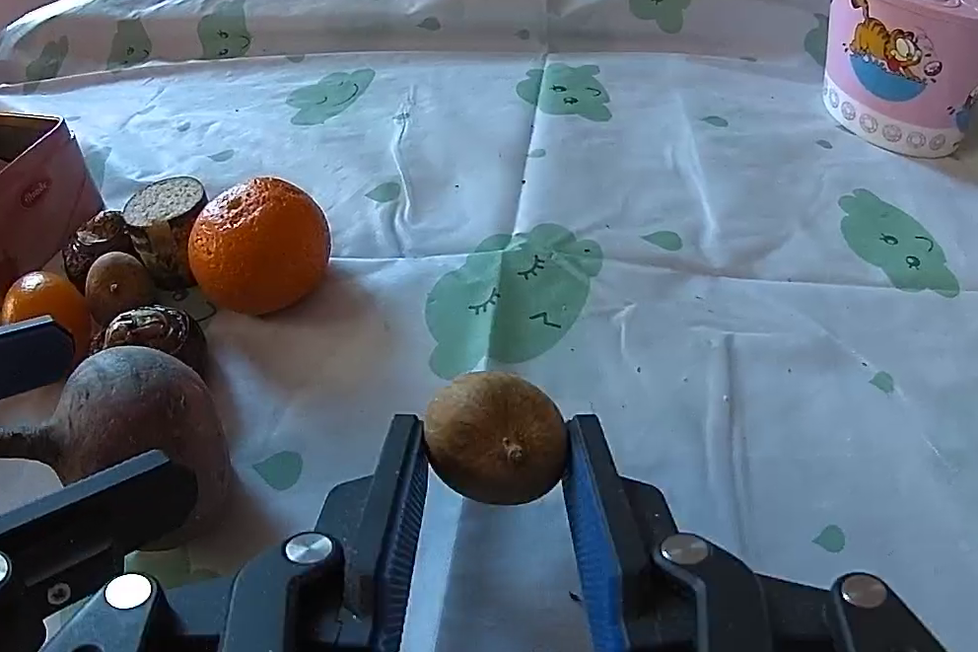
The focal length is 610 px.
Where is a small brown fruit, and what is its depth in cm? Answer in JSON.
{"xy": [496, 436], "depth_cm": 10.6}
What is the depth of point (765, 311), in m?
0.176
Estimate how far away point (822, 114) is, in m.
0.272
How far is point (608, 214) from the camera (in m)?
0.211
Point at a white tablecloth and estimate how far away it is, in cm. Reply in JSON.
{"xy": [729, 308], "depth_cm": 17.7}
